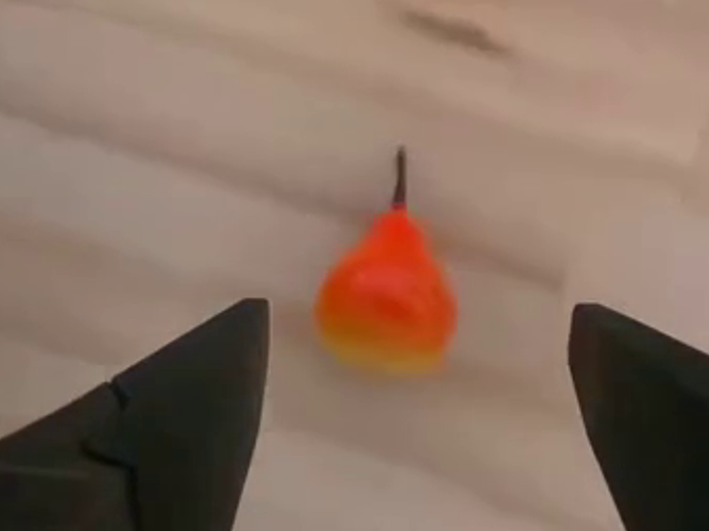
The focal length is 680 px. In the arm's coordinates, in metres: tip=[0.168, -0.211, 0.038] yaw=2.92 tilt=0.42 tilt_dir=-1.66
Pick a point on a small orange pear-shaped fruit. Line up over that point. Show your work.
Small orange pear-shaped fruit: at (384, 309)
Going straight down, the gripper lands at: (428, 308)
Error right in the picture ≈ -0.009 m
Error up in the picture ≈ -0.001 m
Picture right, in the arm's axes = (cos(yaw), sin(yaw)) = (cos(2.92), sin(2.92)) = (-0.976, 0.220)
Picture up, in the arm's axes = (-sin(yaw), cos(yaw)) = (-0.220, -0.976)
Move = error right · picture right + error up · picture up = -0.009 · (-0.976, 0.220) + (-0.001) · (-0.220, -0.976) = (0.009, -0.001) m
Goal = tip + move = (0.168, -0.211) + (0.009, -0.001) = (0.177, -0.212) m
Distance to move = √(0.009² + (-0.001)²) = 0.009 m
Lined up before the move (within 0.02 m)? 0.009 < 0.02, so yes
